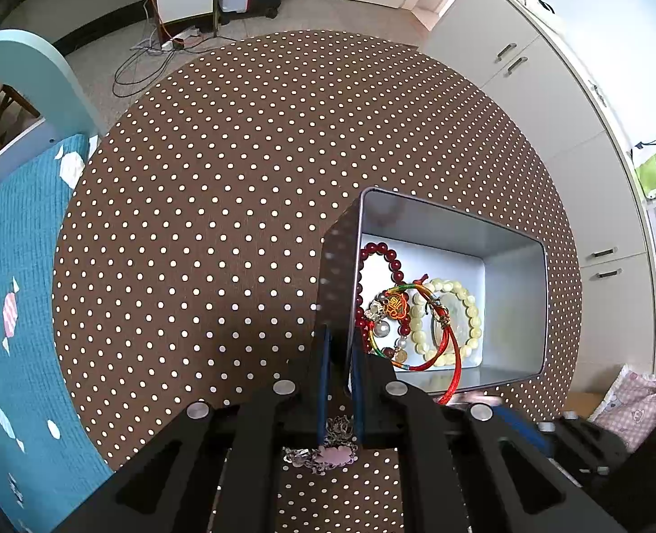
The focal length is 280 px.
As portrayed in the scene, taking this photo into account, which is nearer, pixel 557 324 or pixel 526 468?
pixel 526 468

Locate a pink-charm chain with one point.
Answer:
[333, 450]

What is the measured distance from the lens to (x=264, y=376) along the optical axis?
0.535 ft

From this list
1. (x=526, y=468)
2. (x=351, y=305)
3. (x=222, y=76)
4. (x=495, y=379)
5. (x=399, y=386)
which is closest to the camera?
(x=526, y=468)

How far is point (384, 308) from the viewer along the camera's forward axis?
181 millimetres

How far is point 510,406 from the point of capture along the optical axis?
8.09 inches

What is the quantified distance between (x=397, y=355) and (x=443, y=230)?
91 millimetres

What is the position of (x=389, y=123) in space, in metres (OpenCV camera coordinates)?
(0.054, -0.128, 0.220)

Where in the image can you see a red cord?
(458, 362)

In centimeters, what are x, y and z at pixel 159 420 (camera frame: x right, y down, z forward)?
(-11.5, 10.2, 13.9)

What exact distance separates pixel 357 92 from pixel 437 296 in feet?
0.628

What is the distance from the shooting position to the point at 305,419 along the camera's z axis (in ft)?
0.233

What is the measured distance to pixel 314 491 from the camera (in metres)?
0.154

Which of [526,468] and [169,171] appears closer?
[526,468]

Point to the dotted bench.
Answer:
[230,191]

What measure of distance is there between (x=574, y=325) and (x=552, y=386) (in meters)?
0.092

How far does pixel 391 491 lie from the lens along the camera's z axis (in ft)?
0.541

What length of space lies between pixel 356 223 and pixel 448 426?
3.51 inches

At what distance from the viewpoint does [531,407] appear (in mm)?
211

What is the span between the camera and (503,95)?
69.4cm
